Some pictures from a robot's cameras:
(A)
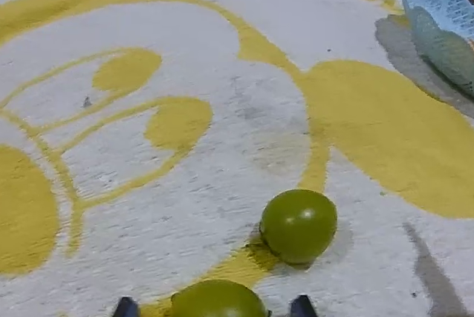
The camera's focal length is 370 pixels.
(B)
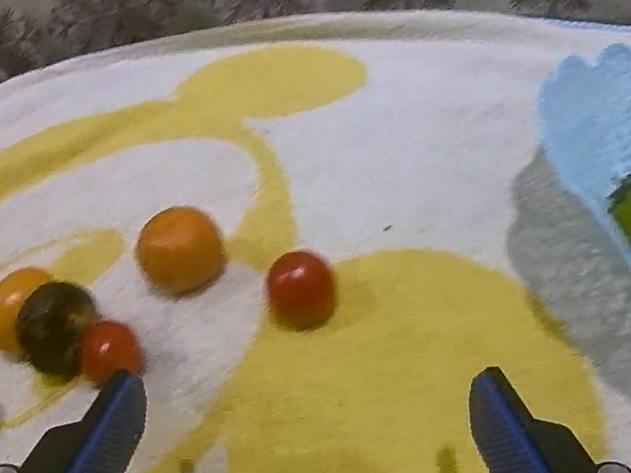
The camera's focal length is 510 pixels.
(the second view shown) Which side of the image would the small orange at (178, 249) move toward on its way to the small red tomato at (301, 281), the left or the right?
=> right
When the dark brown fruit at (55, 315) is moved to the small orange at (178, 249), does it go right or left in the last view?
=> right
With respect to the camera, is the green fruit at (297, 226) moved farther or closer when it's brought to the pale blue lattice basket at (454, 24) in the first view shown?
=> farther
